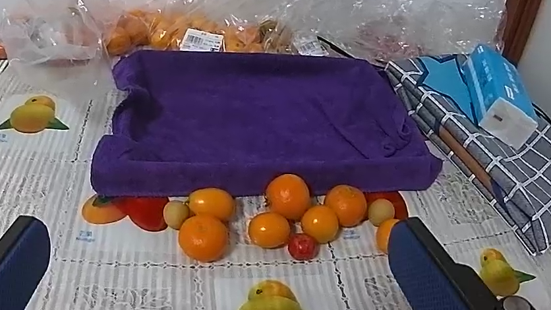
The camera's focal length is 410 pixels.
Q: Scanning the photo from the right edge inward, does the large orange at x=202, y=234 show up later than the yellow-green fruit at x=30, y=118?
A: No
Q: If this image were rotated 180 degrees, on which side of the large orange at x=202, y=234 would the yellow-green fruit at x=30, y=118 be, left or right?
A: Right
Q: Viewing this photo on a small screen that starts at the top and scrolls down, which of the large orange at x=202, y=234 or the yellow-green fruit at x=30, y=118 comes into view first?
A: The yellow-green fruit
